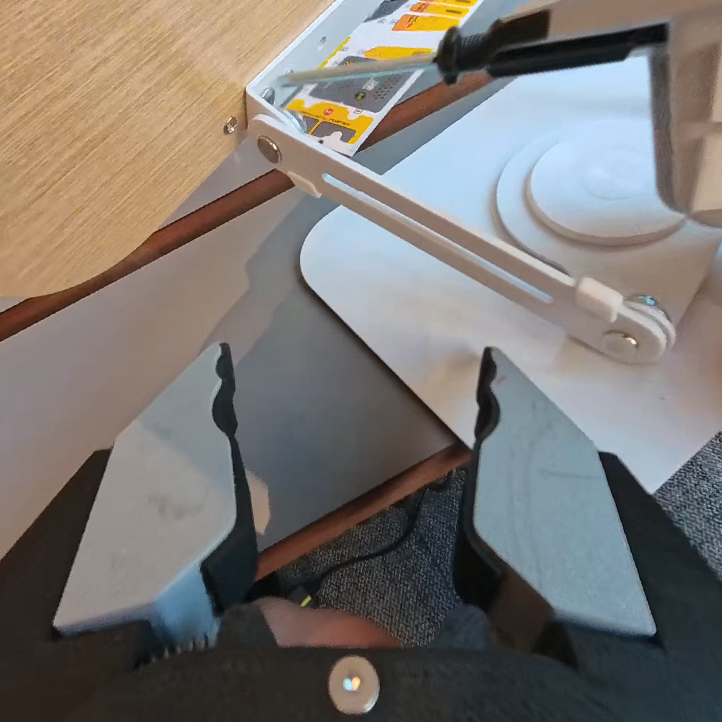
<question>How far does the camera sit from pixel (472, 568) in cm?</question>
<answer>7.0</answer>
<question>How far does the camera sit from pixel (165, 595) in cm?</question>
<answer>6.0</answer>
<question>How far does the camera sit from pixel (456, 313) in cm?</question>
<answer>16.8</answer>
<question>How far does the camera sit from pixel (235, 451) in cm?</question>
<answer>9.1</answer>
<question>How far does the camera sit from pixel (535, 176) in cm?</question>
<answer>18.4</answer>
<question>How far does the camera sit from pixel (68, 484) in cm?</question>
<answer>7.9</answer>
